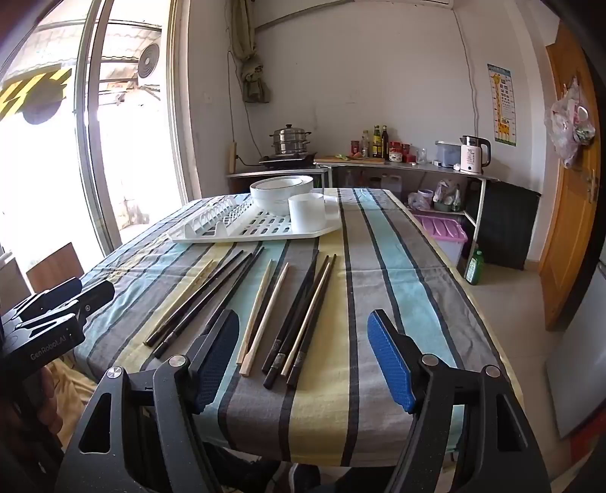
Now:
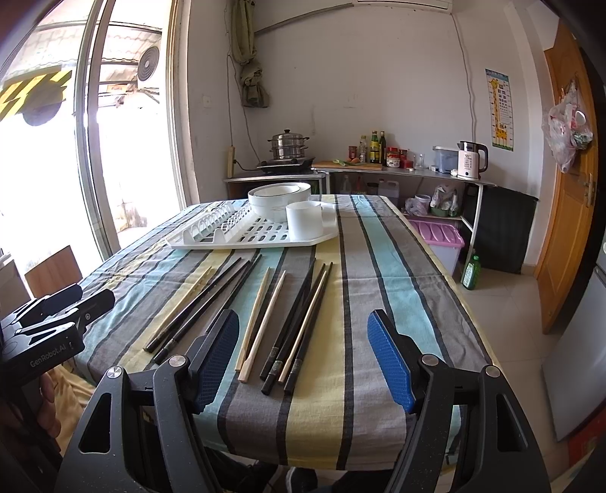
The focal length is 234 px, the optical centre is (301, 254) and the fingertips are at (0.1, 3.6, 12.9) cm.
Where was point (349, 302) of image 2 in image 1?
[353, 294]
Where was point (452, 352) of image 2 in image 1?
[459, 345]
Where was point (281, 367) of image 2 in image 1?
[284, 360]
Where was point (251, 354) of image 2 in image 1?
[253, 346]
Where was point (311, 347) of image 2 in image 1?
[314, 340]
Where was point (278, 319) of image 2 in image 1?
[281, 312]
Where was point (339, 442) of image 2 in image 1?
[343, 438]
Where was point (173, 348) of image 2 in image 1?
[173, 341]
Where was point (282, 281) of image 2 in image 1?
[285, 274]
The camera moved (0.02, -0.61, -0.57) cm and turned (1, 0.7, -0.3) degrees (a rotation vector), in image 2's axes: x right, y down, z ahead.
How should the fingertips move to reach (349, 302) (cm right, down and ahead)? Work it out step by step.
Same point in image 1: (353, 294)
Lens distortion: small
With the camera's turn undone = (353, 294) rotated by (-1, -0.7, 0.3) degrees = (350, 298)
Shift in y = 298 − 302 = -4 px, too small to triangulate
Depth by eye ≈ 28.9 cm
Right of the camera ≈ 6.1 cm
Down from the camera ≈ 6.1 cm
Offset = (right, down, depth) − fingertips = (6.1, 6.1, 28.9) − (0.1, 3.6, 12.9) = (6.0, 2.5, 16.0) cm
Would the fingertips close on that exact spot? no
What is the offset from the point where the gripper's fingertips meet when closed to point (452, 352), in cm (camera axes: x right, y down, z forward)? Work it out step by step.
Same point in image 1: (459, 345)
Lens distortion: too large to triangulate
Depth by eye ≈ 19.1 cm
Right of the camera ≈ 15.9 cm
Down from the camera ≈ 10.3 cm
Offset = (right, down, depth) − fingertips = (15.9, 10.3, 19.1) − (0.1, 3.6, 12.9) = (15.8, 6.7, 6.2) cm
Would the fingertips close on that exact spot? no
